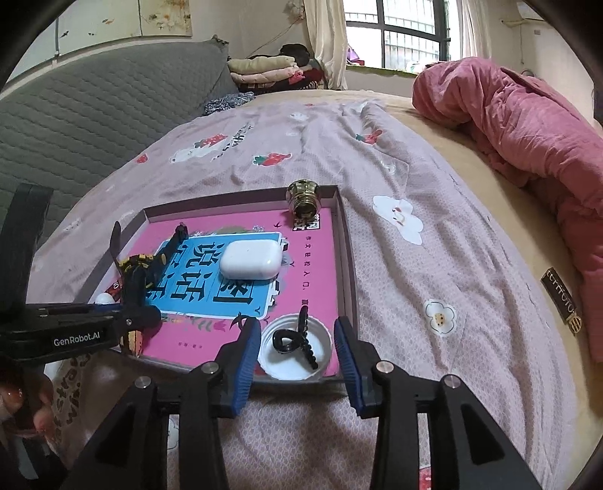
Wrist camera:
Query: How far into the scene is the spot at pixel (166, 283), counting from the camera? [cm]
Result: 22.1
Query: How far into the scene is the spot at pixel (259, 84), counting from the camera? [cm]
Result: 136.2
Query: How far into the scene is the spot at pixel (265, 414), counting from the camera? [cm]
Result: 13.3
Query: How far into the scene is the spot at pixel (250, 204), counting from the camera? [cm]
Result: 29.5
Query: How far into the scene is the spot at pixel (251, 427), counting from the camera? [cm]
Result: 12.8
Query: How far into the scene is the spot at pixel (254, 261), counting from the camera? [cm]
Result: 20.4
